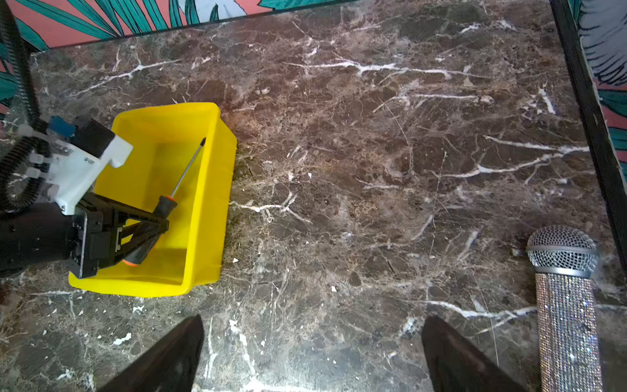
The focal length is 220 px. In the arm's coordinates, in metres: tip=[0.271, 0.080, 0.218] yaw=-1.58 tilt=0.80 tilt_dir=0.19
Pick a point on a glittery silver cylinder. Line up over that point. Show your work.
Glittery silver cylinder: at (567, 323)
Where the gripper would land: (340, 295)
Error right in the image ≈ 0.216 m
Error up in the image ≈ -0.021 m
Image right, in the arm's axes = (cos(yaw), sin(yaw)) = (cos(-1.58), sin(-1.58)) = (-0.009, -1.000)
Image up, in the arm's axes = (-sin(yaw), cos(yaw)) = (1.000, -0.009)
Move = error right × image right + error up × image up = 0.216 × (-0.009, -1.000) + (-0.021) × (1.000, -0.009) = (-0.023, -0.216) m
Goal = tip + move = (0.271, 0.080) + (-0.023, -0.216) = (0.248, -0.136) m
Length of the move = √((-0.023)² + (-0.216)²) = 0.217 m
Lined up to begin with (within 0.02 m)? 0.217 ≥ 0.02, so no
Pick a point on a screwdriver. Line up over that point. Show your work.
Screwdriver: at (166, 204)
Where the gripper would land: (340, 295)
Error right in the image ≈ -0.232 m
Error up in the image ≈ 0.112 m
Image right, in the arm's axes = (cos(yaw), sin(yaw)) = (cos(-1.58), sin(-1.58)) = (-0.009, -1.000)
Image up, in the arm's axes = (-sin(yaw), cos(yaw)) = (1.000, -0.009)
Move = error right × image right + error up × image up = -0.232 × (-0.009, -1.000) + 0.112 × (1.000, -0.009) = (0.114, 0.231) m
Goal = tip + move = (0.271, 0.080) + (0.114, 0.231) = (0.385, 0.311) m
Length of the move = √(0.114² + 0.231²) = 0.258 m
Lined up to begin with (within 0.02 m)? 0.258 ≥ 0.02, so no
